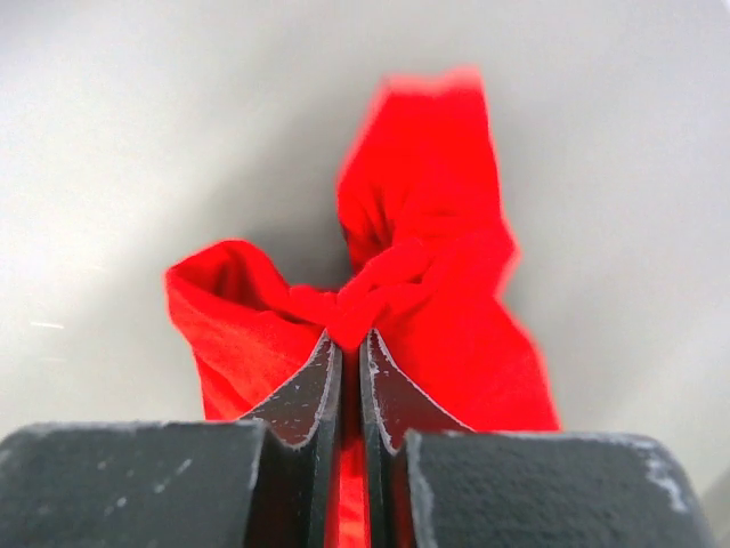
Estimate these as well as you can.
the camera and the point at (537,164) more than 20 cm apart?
yes
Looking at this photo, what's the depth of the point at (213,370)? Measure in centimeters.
17.7 cm
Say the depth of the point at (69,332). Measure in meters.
0.264 m
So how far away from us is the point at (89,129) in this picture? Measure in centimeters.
25.6 cm
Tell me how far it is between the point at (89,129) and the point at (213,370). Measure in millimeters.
176 mm
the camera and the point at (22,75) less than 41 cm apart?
yes
